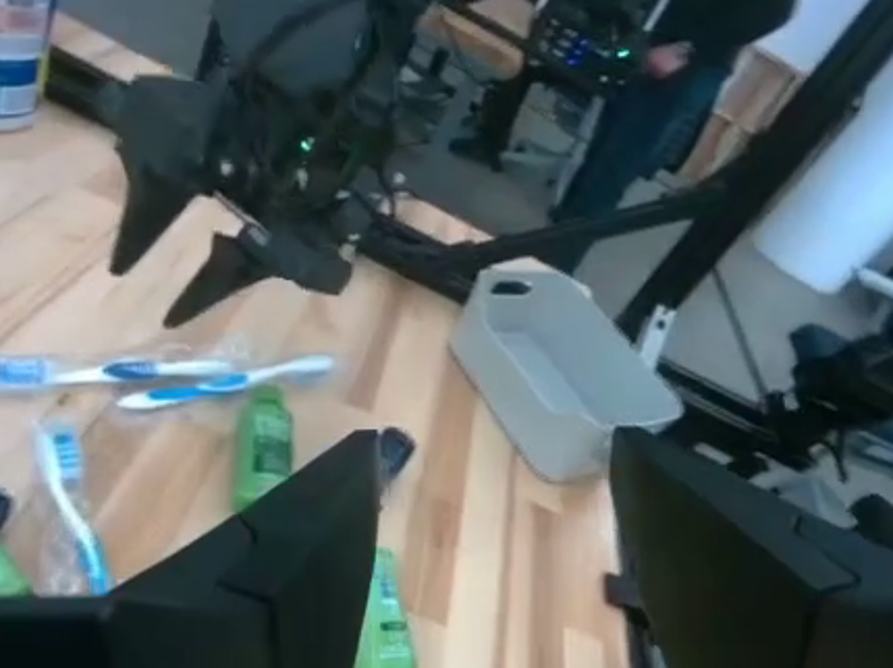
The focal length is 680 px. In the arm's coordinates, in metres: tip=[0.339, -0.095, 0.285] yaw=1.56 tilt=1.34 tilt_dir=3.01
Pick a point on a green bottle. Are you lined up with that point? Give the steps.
Green bottle: at (264, 436)
Spot straight below the gripper: below the picture
Error right in the picture ≈ -0.009 m
Error up in the picture ≈ 0.244 m
Picture right, in the arm's axes = (cos(yaw), sin(yaw)) = (cos(1.56), sin(1.56)) = (0.011, 1.000)
Picture up, in the arm's axes = (-sin(yaw), cos(yaw)) = (-1.000, 0.011)
Move = error right · picture right + error up · picture up = -0.009 · (0.011, 1.000) + 0.244 · (-1.000, 0.011) = (-0.244, -0.006) m
Target = tip + move = (0.339, -0.095) + (-0.244, -0.006) = (0.095, -0.101) m
Length of the move = √((-0.244)² + (-0.006)²) = 0.244 m
Lined up (within 0.02 m)? 0.244 ≥ 0.02, so no
